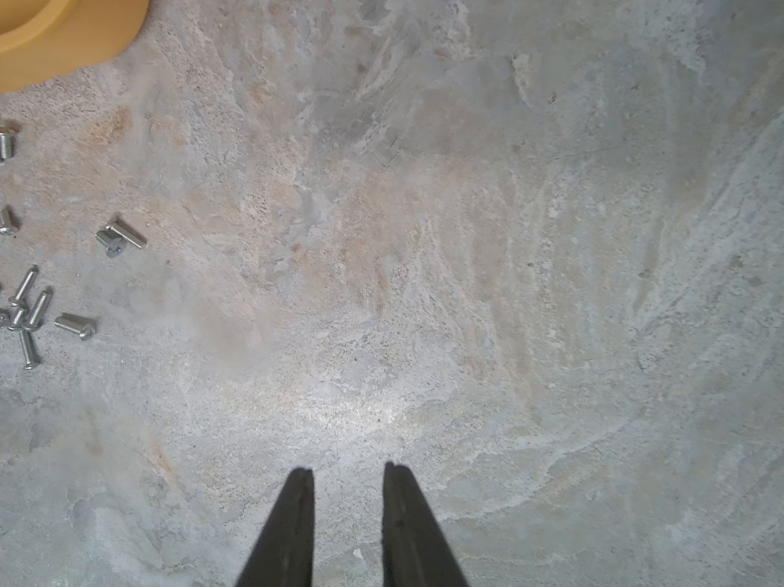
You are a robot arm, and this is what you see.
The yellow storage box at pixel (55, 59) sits 21.1 centimetres from the gripper's fingertips.
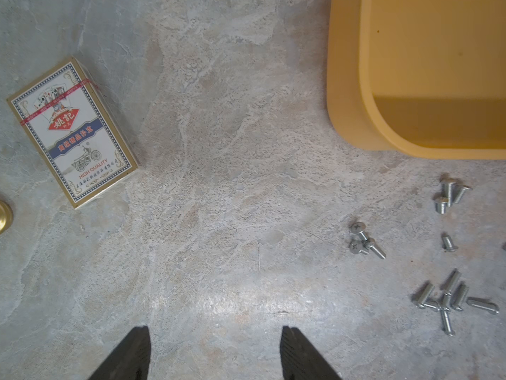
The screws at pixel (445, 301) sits 23.7 centimetres from the gripper's fingertips.
